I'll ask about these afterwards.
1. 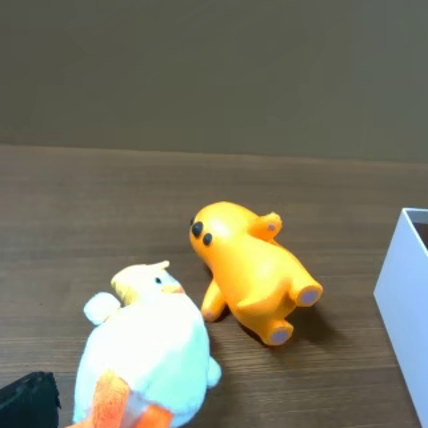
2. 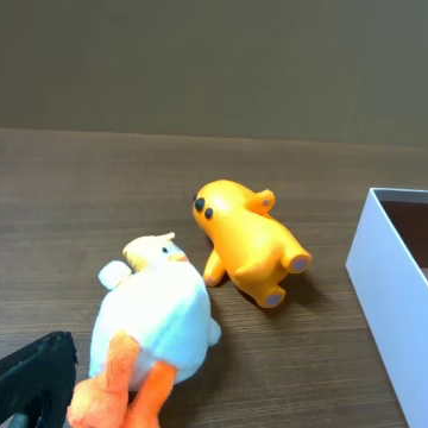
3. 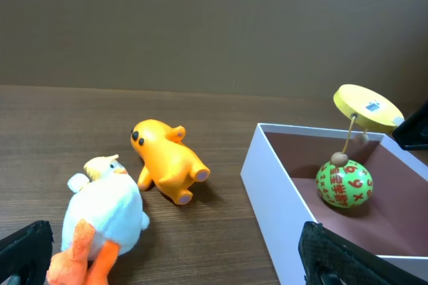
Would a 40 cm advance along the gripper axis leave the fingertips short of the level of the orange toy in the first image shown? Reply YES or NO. NO.
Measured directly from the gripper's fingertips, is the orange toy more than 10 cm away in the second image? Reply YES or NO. YES.
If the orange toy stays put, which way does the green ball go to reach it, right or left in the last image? Left.
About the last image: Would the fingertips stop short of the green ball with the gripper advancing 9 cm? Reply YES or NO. YES.
